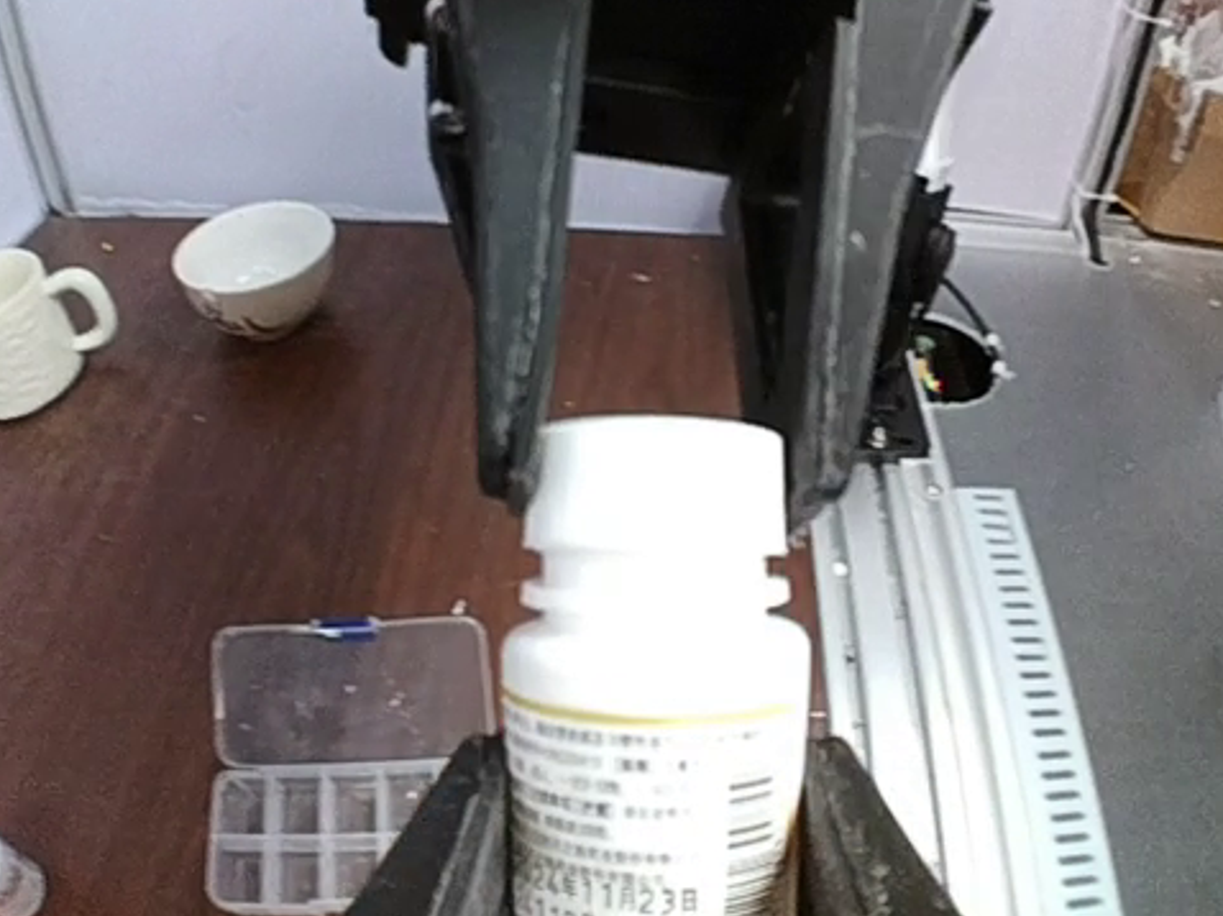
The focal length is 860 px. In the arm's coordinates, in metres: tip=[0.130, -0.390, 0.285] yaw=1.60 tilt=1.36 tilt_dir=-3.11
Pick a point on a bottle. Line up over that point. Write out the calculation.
Bottle: at (653, 687)
Spot straight below the gripper: (654, 782)
Gap right in the image: about 0.000 m
Gap up in the image: about -0.004 m
Image right, in the arm's axes = (cos(yaw), sin(yaw)) = (cos(1.60), sin(1.60)) = (-0.029, 1.000)
Image up, in the arm's axes = (-sin(yaw), cos(yaw)) = (-1.000, -0.029)
Move = gap right * image right + gap up * image up = 0.000 * (-0.029, 1.000) + (-0.004) * (-1.000, -0.029) = (0.004, 0.000) m
Goal = tip + move = (0.130, -0.390) + (0.004, 0.000) = (0.134, -0.390) m
Distance to move = sqrt(0.004^2 + 0.000^2) = 0.004 m
Lined up already (within 0.02 m)? 0.004 < 0.02, so yes
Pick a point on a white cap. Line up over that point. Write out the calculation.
White cap: at (692, 487)
Spot straight below the gripper: (654, 782)
Gap right in the image: about 0.003 m
Gap up in the image: about 0.012 m
Image right, in the arm's axes = (cos(yaw), sin(yaw)) = (cos(1.60), sin(1.60)) = (-0.029, 1.000)
Image up, in the arm's axes = (-sin(yaw), cos(yaw)) = (-1.000, -0.029)
Move = gap right * image right + gap up * image up = 0.003 * (-0.029, 1.000) + 0.012 * (-1.000, -0.029) = (-0.012, 0.003) m
Goal = tip + move = (0.130, -0.390) + (-0.012, 0.003) = (0.118, -0.387) m
Distance to move = sqrt((-0.012)^2 + 0.003^2) = 0.012 m
Lined up already (within 0.02 m)? 0.012 < 0.02, so yes
